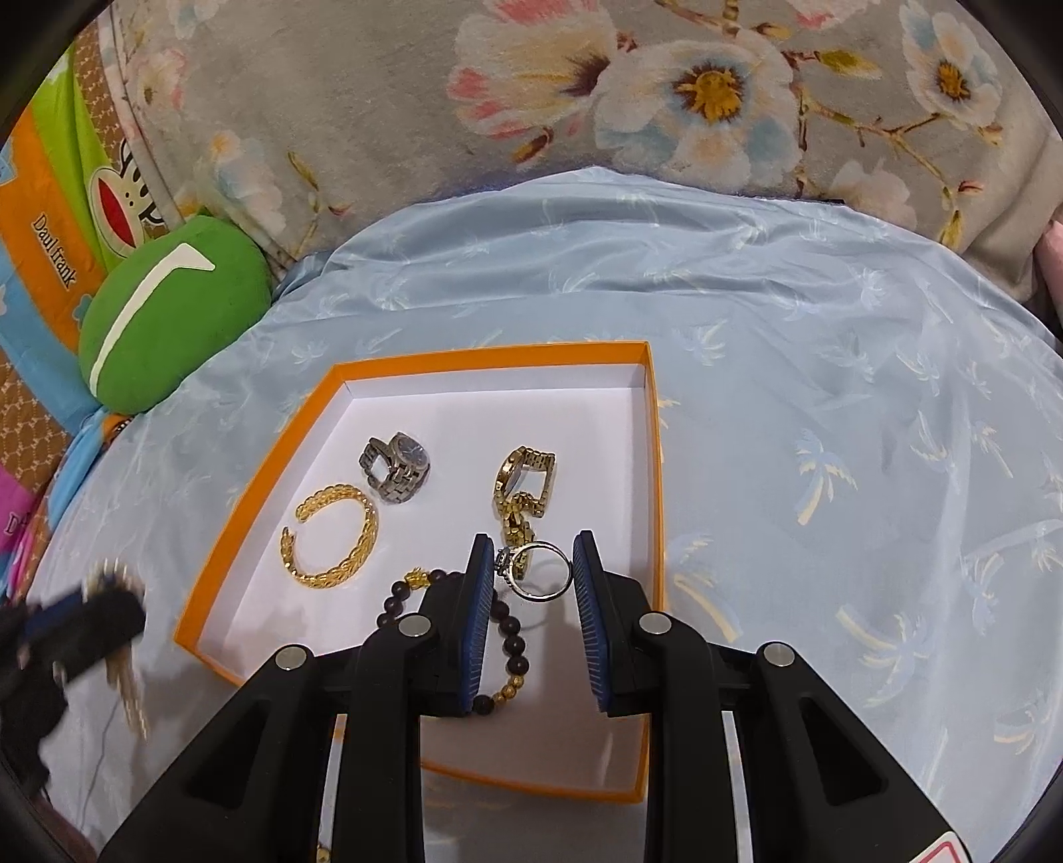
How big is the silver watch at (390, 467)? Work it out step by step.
Physical span ≈ 3.5 cm
Opposite edges: (371, 487), (417, 441)
Apparent span = √((417 − 371)² + (487 − 441)²) = 65 px
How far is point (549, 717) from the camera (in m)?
0.122
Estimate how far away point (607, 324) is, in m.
0.281
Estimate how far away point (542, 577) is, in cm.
16.2
